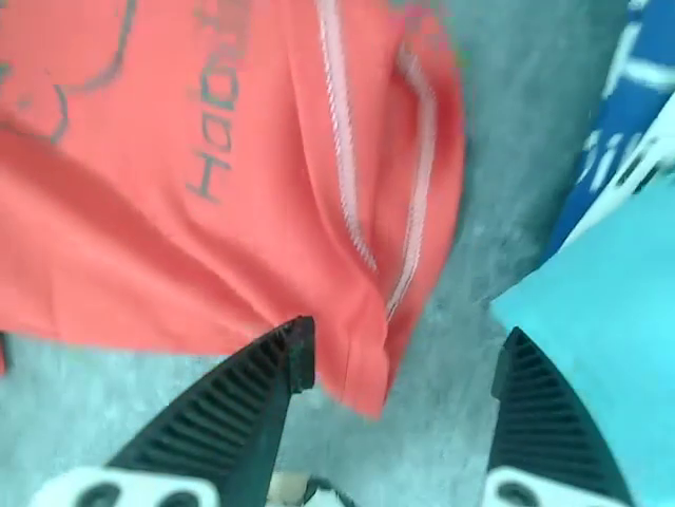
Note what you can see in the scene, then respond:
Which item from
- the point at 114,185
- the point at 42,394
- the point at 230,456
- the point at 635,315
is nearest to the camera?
the point at 230,456

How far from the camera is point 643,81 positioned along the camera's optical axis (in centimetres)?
15.0

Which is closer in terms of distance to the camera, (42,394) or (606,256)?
(606,256)

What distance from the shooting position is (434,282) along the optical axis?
205 mm

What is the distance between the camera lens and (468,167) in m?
0.185

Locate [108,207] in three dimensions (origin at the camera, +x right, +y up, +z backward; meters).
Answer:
(-0.097, 0.019, -0.194)

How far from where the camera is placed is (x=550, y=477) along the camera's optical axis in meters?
0.076

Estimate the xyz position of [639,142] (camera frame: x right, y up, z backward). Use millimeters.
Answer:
(94, 36, -153)

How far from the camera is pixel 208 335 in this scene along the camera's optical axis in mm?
219

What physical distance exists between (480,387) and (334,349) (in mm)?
74

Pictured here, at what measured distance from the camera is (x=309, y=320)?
0.430 feet

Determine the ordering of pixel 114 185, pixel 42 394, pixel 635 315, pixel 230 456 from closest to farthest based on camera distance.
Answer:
pixel 230 456 < pixel 635 315 < pixel 114 185 < pixel 42 394

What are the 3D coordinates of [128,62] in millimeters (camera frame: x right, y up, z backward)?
(-79, 69, -171)

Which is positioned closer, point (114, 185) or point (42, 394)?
point (114, 185)

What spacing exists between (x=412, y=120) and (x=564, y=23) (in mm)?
60

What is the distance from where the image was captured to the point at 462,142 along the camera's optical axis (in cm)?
17.7

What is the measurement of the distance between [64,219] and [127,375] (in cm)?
8.0

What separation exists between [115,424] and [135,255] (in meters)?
0.097

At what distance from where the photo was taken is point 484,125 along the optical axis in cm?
17.8

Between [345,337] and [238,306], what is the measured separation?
1.92 inches

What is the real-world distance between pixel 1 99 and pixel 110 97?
42 mm

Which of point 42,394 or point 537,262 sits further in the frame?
point 42,394

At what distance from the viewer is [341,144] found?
0.585 ft
